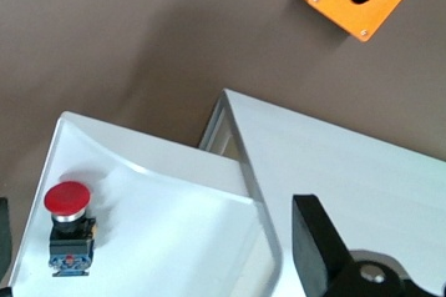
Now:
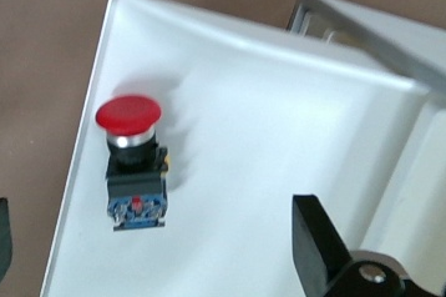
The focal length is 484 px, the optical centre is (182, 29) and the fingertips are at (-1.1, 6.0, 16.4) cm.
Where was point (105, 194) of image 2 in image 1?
[47, 251]
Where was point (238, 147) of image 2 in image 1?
[147, 222]
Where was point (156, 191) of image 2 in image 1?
[83, 252]
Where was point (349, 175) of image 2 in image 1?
[223, 248]
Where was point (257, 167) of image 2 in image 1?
[159, 237]
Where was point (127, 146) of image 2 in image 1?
[64, 221]
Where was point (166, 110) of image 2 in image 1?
[96, 193]
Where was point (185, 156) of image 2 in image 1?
[109, 224]
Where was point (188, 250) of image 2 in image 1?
[108, 290]
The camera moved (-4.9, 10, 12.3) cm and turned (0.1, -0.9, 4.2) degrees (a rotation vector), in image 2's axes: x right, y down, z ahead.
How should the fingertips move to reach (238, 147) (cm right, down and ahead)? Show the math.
Same point in image 1: (147, 222)
Lens distortion: small
Without the rotation = (147, 222) rotated by (-0.1, 0.9, -4.2) degrees = (169, 225)
Shift in y = 225 − 147 = 78 px
Pixels from centre = 225 − 29 = 196 px
Depth = (focal length × move down − pixels from centre × move ahead) ÷ shift = (484 × 10 − 196 × 12.3) ÷ 78 = (4840 − 2410.8) ÷ 78 = 2429.2 ÷ 78 = 31.1 cm
Right of the camera = (x − centre x) × depth ÷ focal length = (238 − 182) × 31.1 ÷ 484 = 3.6 cm
Down from the camera = (y − centre y) × depth ÷ focal length = (147 − 29) × 31.1 ÷ 484 = 7.6 cm
From the fingertips = (right, down, depth) − fingertips = (3.6, 7.6, 31.1) − (-1.1, 6.0, 16.4) = (4.7, 1.6, 14.7) cm
Is that point where the fingertips would close? no
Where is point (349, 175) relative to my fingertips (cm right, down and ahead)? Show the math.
Same point in image 1: (223, 248)
Lens distortion: small
Without the rotation = (223, 248) rotated by (-0.1, 0.9, -4.2) degrees = (247, 246)
Shift in x = 247 − 349 = -102 px
Pixels from centre = 247 − 182 = 65 px
Depth = (focal length × move right − pixels from centre × move ahead) ÷ shift = (484 × (-4.9) − 65 × 12.3) ÷ (-102) = (-2371.6 − 799.5) ÷ (-102) = -3171.1 ÷ (-102) = 31.1 cm
Right of the camera = (x − centre x) × depth ÷ focal length = (349 − 182) × 31.1 ÷ 484 = 10.7 cm
Down from the camera = (y − centre y) × depth ÷ focal length = (175 − 29) × 31.1 ÷ 484 = 9.4 cm
From the fingertips = (right, down, depth) − fingertips = (10.7, 9.4, 31.1) − (-1.1, 6.0, 16.4) = (11.8, 3.4, 14.7) cm
Is that point where the fingertips would close? no
